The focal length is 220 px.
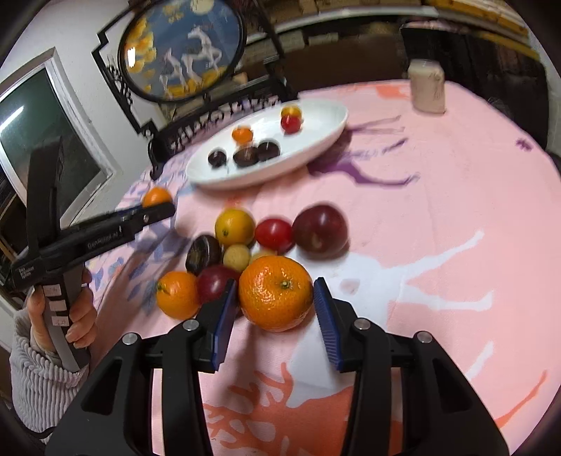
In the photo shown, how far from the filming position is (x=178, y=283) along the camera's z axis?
0.484ft

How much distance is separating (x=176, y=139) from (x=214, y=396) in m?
0.54

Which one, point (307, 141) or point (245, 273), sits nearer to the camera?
point (245, 273)

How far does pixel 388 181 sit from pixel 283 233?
0.385 feet

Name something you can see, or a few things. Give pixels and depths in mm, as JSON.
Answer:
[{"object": "pale yellow balls", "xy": [237, 255], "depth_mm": 164}, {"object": "mandarin", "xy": [275, 292], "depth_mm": 112}]

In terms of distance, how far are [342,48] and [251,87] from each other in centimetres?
74.8

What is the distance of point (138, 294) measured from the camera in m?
0.20

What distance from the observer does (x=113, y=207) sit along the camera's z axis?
1.06 metres

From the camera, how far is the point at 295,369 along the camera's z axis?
4.30 inches

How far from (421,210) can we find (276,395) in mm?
174

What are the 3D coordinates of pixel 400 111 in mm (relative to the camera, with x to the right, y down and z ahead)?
(207, -198, 281)

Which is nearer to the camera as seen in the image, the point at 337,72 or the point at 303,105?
the point at 303,105

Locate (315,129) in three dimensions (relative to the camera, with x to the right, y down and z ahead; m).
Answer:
(0.058, -0.151, 0.301)

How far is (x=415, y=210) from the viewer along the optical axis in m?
0.15

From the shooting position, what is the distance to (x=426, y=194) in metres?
0.16

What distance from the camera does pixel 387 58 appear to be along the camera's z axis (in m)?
0.69

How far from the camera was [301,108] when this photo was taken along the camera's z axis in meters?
0.35

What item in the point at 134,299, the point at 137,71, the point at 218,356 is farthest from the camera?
the point at 137,71
